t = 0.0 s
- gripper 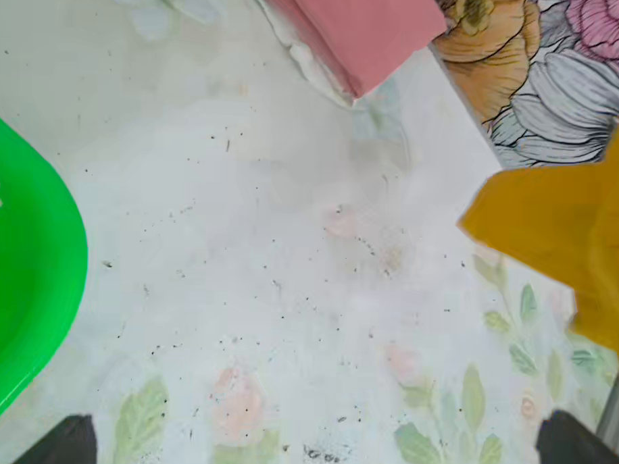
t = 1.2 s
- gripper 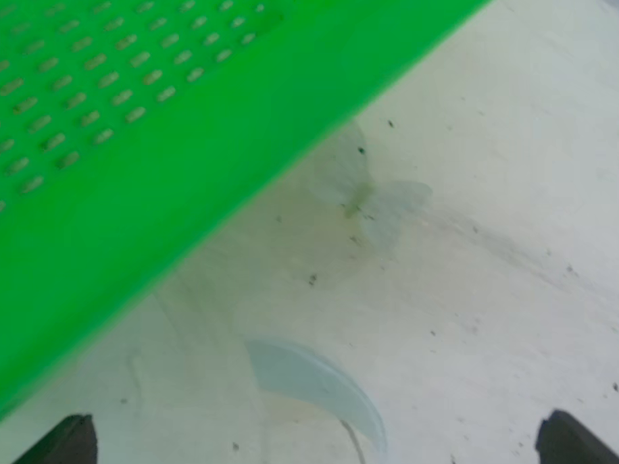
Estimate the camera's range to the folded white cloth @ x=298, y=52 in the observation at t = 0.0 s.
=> 446 mm
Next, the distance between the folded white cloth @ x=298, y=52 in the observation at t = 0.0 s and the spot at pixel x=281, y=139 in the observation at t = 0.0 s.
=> 93 mm
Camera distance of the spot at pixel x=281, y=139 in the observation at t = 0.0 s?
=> 421 mm
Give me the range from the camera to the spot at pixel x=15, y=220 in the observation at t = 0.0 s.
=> 232 mm
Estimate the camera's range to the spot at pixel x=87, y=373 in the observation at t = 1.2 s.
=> 138 mm
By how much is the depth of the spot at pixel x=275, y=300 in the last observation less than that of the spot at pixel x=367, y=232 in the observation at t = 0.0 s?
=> 289 mm
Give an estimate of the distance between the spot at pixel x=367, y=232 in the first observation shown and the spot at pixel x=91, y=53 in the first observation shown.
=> 277 mm
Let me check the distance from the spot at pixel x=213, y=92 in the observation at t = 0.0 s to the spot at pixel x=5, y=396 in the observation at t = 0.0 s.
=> 271 mm
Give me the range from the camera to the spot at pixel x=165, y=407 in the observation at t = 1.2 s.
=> 141 mm
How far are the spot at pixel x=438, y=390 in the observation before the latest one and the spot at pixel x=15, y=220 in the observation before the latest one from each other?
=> 357 mm
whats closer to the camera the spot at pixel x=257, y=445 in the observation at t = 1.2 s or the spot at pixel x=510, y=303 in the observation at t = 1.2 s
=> The spot at pixel x=257, y=445 in the observation at t = 1.2 s
